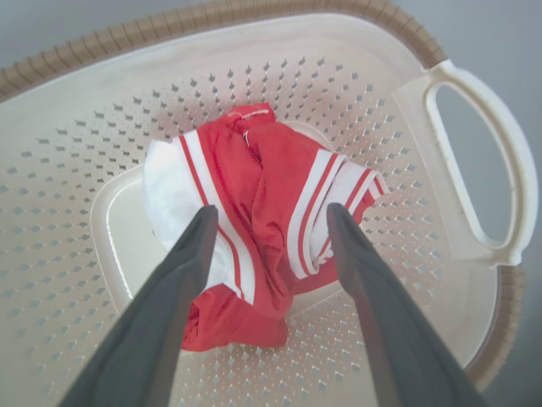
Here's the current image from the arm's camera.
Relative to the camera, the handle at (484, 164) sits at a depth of 32.0cm.
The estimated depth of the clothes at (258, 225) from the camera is 19.1cm.
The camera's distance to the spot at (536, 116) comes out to 32.5cm.
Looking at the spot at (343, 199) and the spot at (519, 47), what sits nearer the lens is the spot at (343, 199).
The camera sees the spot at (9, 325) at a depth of 16.7cm.
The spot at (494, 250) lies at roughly 15.3cm from the camera.
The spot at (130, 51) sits 14.7cm from the camera.
